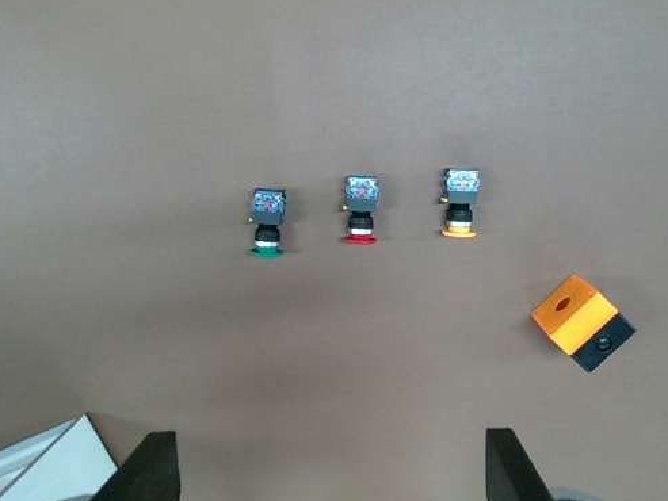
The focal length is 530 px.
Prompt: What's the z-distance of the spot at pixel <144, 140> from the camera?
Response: ~61.9 centimeters

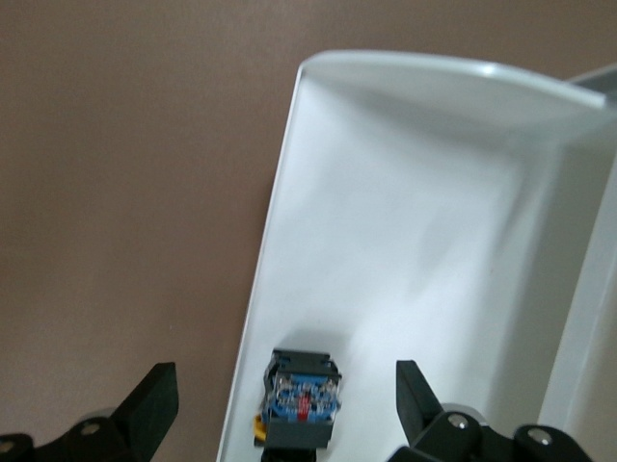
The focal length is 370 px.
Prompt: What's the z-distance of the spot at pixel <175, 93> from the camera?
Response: ~25.2 centimeters

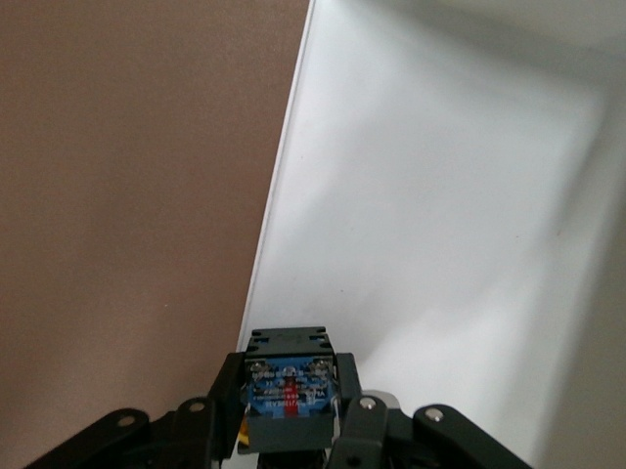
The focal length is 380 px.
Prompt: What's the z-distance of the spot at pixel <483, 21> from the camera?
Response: ~21.6 centimeters

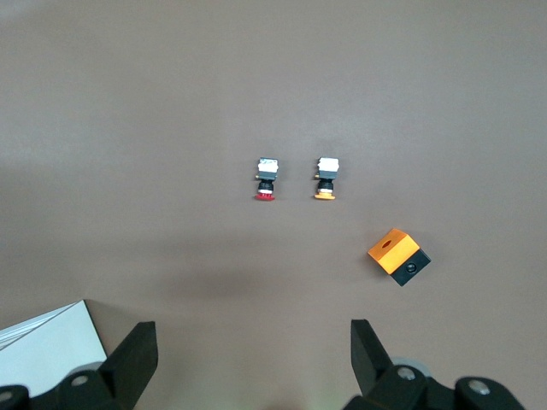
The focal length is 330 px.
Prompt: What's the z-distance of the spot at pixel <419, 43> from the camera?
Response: ~61.6 centimeters

